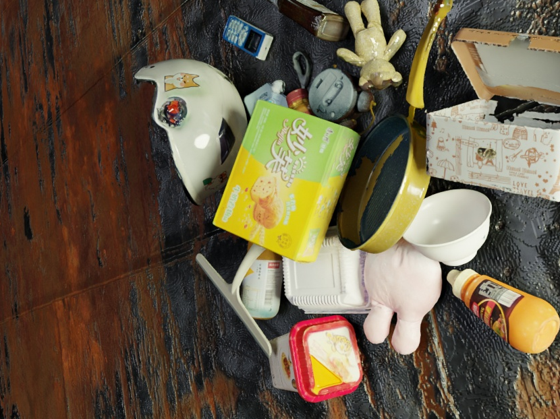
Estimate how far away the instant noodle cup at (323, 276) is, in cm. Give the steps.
Opposite edges: (282, 270), (363, 270)
Real size ≈ 12.7 cm
Apparent size = 363 - 282 = 81 px
Focal length ≈ 620 px
Depth = focal length * real size / apparent size = 620 * 12.7 / 81 = 97.2 cm
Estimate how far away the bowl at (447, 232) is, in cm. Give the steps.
Opposite edges: (473, 190), (432, 259)
Real size ≈ 10.5 cm
Apparent size = sqrt((473 - 432)^2 + (259 - 190)^2) = 80 px
Depth = focal length * real size / apparent size = 620 * 10.5 / 80 = 81.4 cm
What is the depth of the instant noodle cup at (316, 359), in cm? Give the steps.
Opposite edges: (269, 358), (361, 359)
Real size ≈ 14.2 cm
Apparent size = sqrt((361 - 269)^2 + (359 - 358)^2) = 92 px
Depth = focal length * real size / apparent size = 620 * 14.2 / 92 = 95.7 cm
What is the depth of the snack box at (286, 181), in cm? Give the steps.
Opposite edges: (311, 115), (263, 247)
Real size ≈ 21.3 cm
Apparent size = sqrt((311 - 263)^2 + (247 - 115)^2) = 140 px
Depth = focal length * real size / apparent size = 620 * 21.3 / 140 = 94.3 cm
